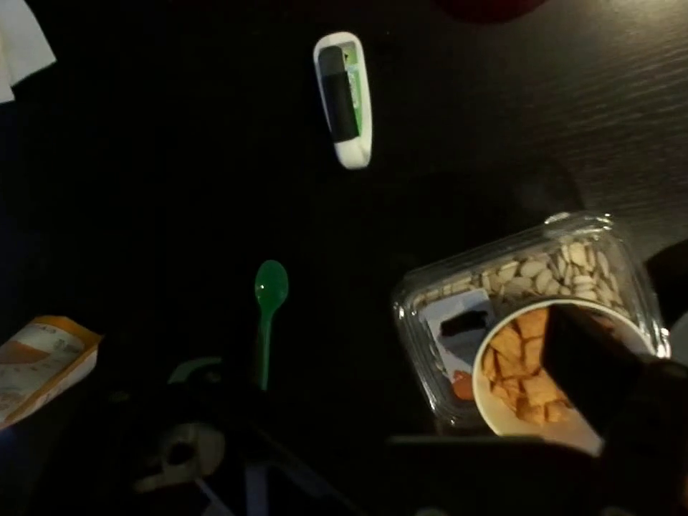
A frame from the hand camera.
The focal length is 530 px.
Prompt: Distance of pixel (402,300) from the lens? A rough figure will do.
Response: 17 inches.

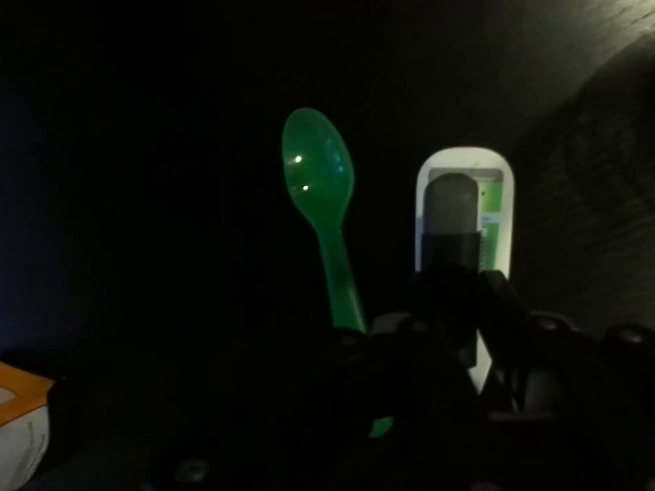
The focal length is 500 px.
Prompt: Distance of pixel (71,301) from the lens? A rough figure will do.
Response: 11 inches.

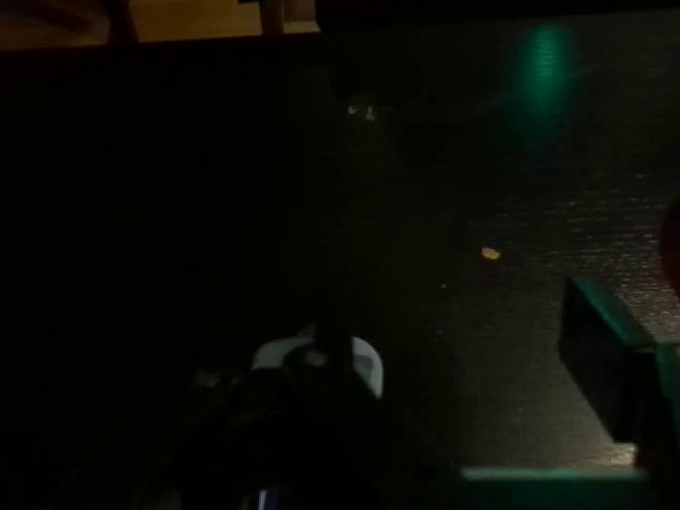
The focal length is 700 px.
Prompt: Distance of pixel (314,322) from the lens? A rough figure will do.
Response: 12 inches.

